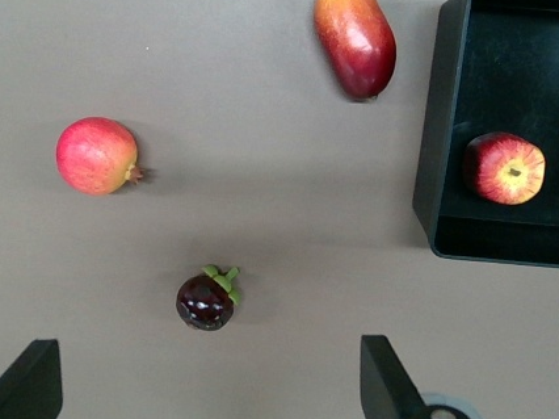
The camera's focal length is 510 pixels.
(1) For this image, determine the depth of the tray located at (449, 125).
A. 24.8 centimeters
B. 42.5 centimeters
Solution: B. 42.5 centimeters
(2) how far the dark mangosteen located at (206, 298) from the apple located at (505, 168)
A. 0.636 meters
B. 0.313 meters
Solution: B. 0.313 meters
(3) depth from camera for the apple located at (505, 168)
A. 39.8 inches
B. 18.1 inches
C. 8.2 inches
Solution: B. 18.1 inches
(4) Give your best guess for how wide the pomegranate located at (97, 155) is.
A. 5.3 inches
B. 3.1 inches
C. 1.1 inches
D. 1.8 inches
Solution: B. 3.1 inches
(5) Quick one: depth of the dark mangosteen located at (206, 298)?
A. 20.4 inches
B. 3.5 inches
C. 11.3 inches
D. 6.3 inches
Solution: A. 20.4 inches
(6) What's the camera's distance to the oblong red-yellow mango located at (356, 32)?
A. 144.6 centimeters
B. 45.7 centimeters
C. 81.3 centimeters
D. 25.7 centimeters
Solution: B. 45.7 centimeters
